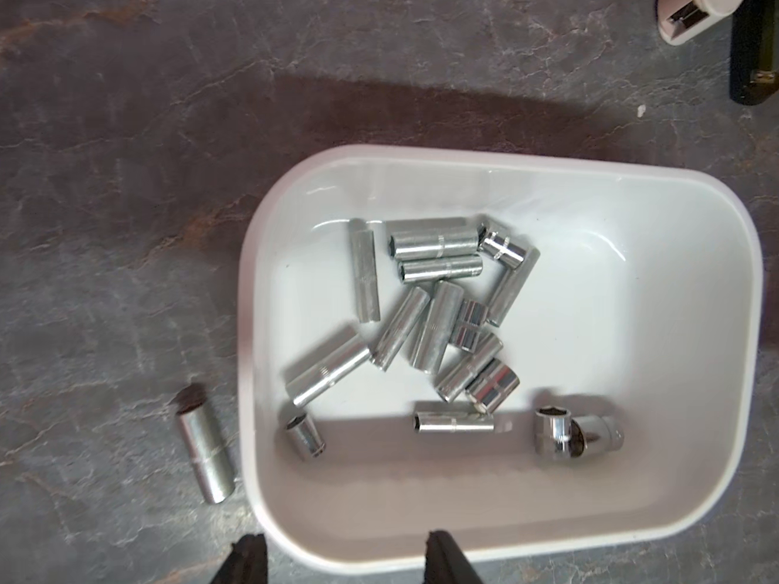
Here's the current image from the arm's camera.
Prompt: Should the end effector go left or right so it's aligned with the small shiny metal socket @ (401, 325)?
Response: To center on the small shiny metal socket @ (401, 325), the arm must translate right.

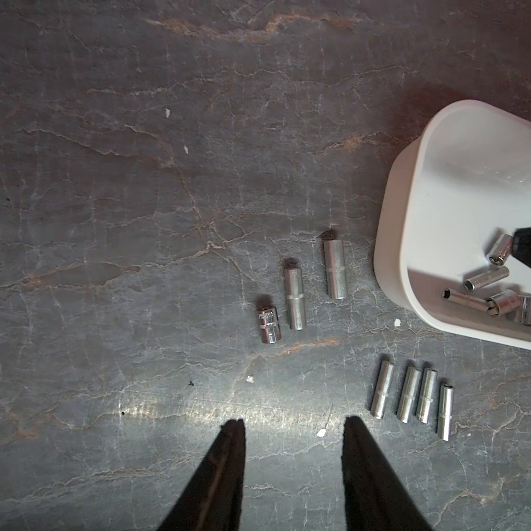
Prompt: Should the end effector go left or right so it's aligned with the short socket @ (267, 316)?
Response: To center on the short socket @ (267, 316), the arm must translate left.

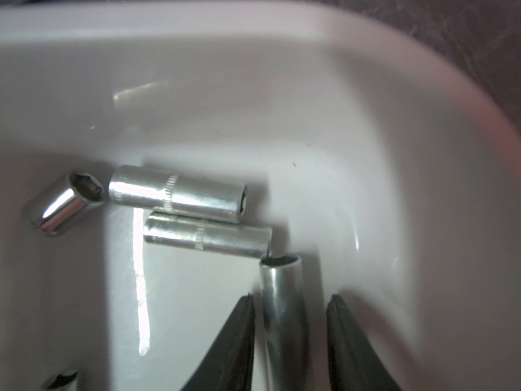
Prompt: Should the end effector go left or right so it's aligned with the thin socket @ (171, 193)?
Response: To center on the thin socket @ (171, 193), the arm must translate left.

